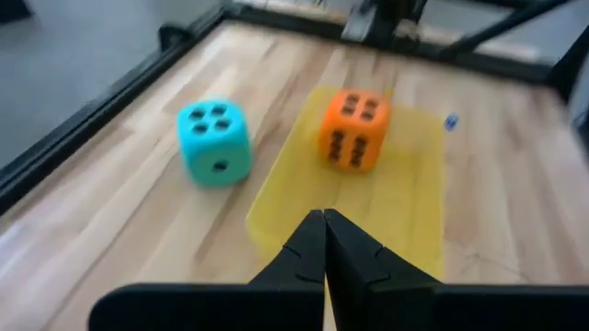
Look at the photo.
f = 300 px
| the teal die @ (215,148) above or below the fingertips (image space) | Above. |
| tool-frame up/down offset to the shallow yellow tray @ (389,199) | Down by 5 in. |
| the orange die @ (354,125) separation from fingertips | 11 in. |
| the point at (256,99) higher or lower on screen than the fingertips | Higher. |
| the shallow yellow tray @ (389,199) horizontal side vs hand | Right. |
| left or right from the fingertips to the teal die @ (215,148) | Left. |
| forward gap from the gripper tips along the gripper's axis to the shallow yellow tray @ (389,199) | 10 in. |
